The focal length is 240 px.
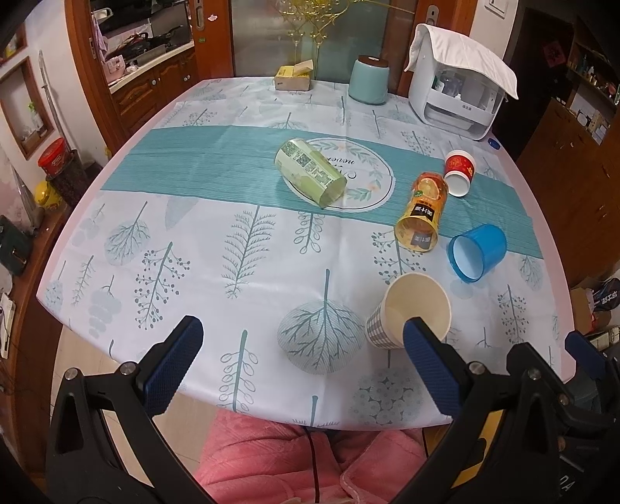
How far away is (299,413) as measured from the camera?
0.217 metres

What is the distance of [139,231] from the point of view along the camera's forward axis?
1.080ft

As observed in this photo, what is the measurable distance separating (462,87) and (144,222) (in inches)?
33.07

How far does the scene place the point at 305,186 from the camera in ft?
1.137

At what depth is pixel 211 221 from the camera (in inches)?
13.61

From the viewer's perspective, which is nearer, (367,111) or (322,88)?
(367,111)

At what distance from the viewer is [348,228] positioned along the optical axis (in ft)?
1.153

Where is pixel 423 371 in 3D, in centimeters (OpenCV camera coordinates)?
(5.3, 5.7, 8.6)

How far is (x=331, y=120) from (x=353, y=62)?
39.7 cm

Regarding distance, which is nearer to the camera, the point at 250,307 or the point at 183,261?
the point at 250,307

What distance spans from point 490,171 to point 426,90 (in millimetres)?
285

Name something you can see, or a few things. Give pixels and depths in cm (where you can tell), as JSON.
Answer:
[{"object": "pale green printed plastic cup", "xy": [310, 173], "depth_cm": 33.5}, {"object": "checked wall", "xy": [411, 316]}, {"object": "white cloth", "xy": [466, 54]}, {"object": "orange printed cup", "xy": [422, 213], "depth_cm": 29.6}, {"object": "brown lid", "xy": [373, 61], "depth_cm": 51.0}, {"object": "table", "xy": [558, 330]}]

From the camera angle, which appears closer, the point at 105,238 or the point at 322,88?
the point at 105,238

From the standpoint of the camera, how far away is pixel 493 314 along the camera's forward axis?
280mm

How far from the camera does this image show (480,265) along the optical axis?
0.915 ft

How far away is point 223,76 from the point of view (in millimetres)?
722

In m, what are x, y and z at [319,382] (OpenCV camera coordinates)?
(0.017, 0.156, 0.237)

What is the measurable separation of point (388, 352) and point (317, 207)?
236mm
